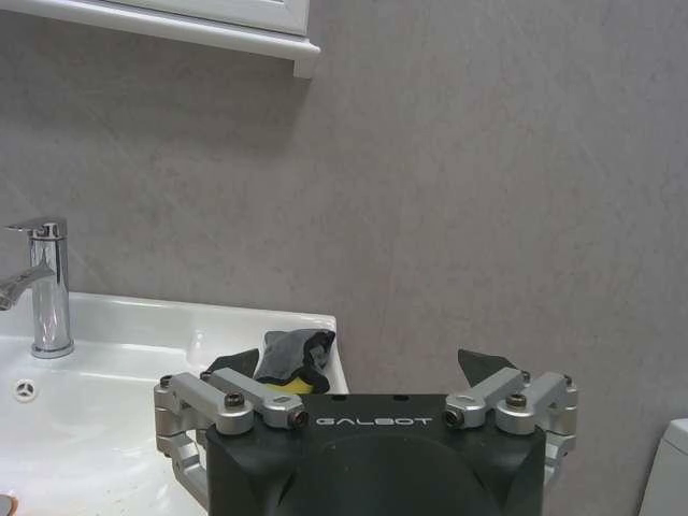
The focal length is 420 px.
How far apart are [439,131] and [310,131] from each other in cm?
19.5

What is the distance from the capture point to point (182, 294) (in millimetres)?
648

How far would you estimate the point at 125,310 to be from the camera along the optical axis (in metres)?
0.610

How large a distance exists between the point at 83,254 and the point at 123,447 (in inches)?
11.17

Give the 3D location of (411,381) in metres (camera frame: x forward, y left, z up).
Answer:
(0.729, -0.127, -0.209)

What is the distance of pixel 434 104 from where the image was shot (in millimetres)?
624

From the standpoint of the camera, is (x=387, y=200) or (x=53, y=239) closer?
(x=53, y=239)

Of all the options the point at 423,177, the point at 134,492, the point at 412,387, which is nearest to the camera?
the point at 134,492

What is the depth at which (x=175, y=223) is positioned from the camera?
24.58 inches

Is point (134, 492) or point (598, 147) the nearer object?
point (134, 492)

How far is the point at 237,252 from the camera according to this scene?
0.646 m

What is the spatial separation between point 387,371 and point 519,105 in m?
0.476

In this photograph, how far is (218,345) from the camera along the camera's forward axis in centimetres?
62.5

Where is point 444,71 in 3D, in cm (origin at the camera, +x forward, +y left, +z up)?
(61.4, -15.7, 28.1)

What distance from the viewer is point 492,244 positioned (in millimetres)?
675

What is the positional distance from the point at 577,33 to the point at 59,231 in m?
0.777

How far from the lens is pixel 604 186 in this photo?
66.5 centimetres

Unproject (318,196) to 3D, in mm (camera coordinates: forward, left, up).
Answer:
(643, 30, 101)

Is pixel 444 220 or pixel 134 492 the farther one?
pixel 444 220

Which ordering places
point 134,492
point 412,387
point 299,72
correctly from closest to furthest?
point 134,492
point 299,72
point 412,387

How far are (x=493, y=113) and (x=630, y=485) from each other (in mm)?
735

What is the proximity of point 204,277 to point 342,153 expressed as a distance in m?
0.286

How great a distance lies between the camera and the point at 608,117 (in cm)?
64.4
